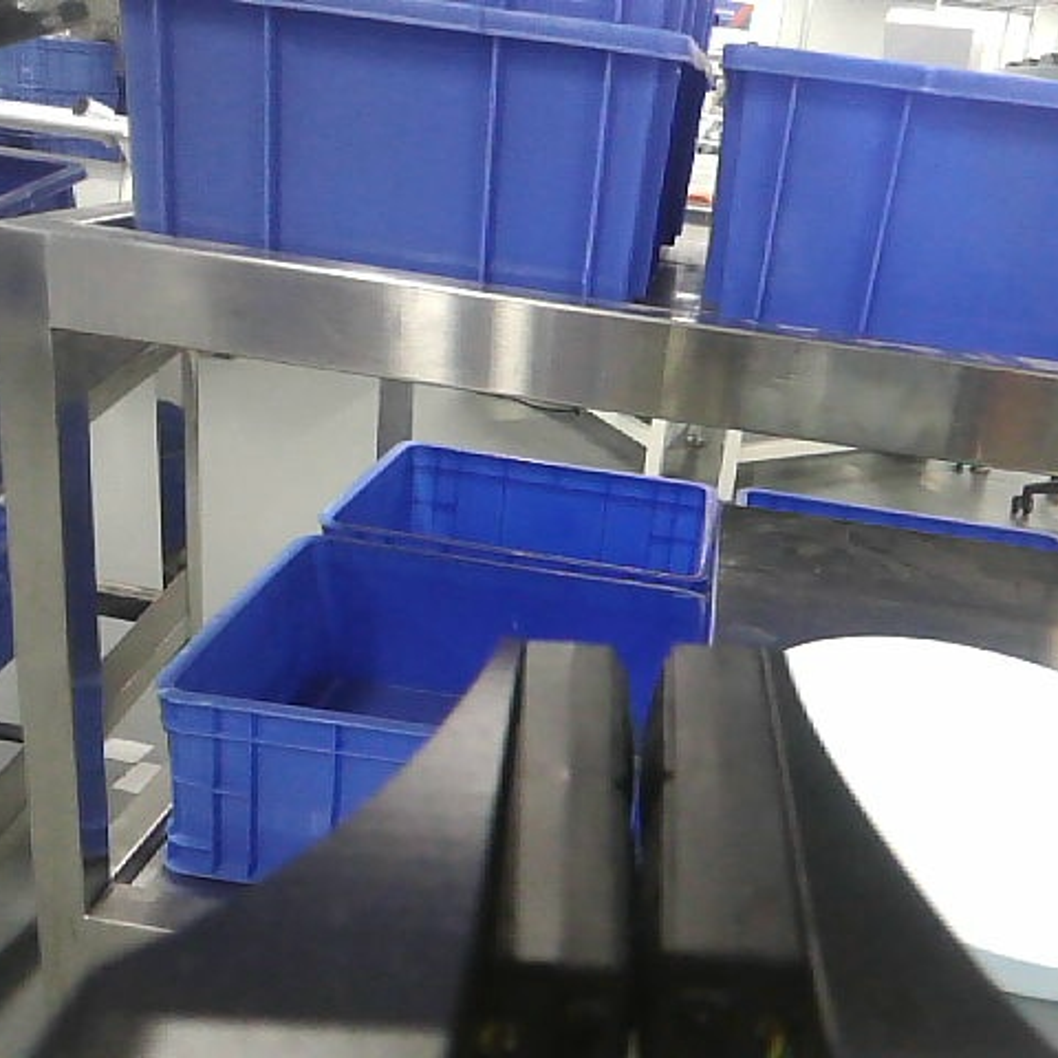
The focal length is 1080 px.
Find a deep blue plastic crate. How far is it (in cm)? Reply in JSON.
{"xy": [441, 501], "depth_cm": 144.9}
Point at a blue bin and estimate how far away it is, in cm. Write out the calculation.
Pixel: (461, 142)
Edges: (134, 99), (665, 168)
Size in the image = √((665 - 134)² + (168 - 99)²) = 535 px
True size ≈ 30.7 cm
Depth = focal length · true size / size in the image = 1080 · 30.7 / 535 = 62.0 cm
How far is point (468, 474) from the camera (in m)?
1.436
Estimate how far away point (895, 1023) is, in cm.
6.3
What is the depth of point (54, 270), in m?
0.625
